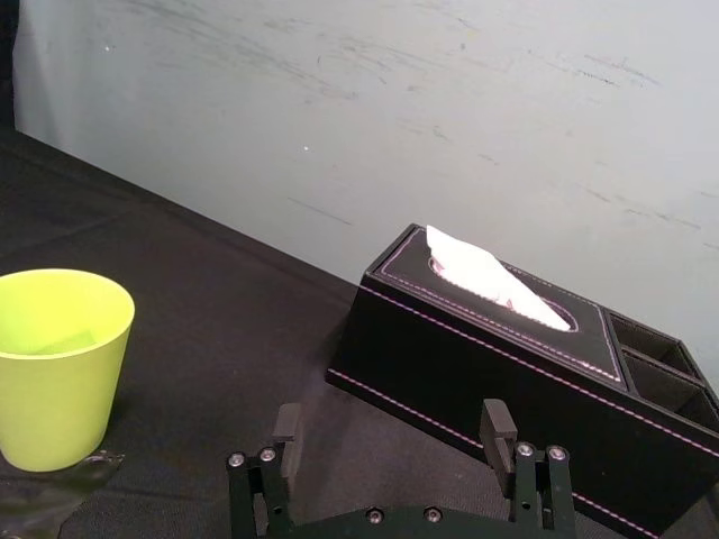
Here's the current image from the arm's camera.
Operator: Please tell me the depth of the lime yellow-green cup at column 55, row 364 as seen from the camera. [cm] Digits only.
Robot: 16.9
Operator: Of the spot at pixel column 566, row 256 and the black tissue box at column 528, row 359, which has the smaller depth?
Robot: black tissue box at column 528, row 359
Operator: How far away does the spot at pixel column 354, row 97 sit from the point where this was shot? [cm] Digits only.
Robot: 64.1
